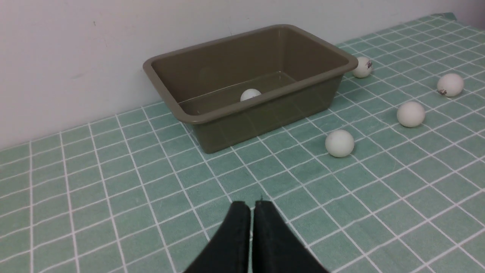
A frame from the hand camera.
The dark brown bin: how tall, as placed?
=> It stands 0.092 metres high.
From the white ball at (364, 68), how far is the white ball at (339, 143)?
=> Roughly 0.244 metres.
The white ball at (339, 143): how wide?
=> It's about 0.040 metres across.
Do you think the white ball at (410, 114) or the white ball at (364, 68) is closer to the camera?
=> The white ball at (410, 114), I think.
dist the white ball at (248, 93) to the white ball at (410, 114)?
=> It's about 0.256 metres.
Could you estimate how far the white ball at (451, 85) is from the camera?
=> 0.589 metres.
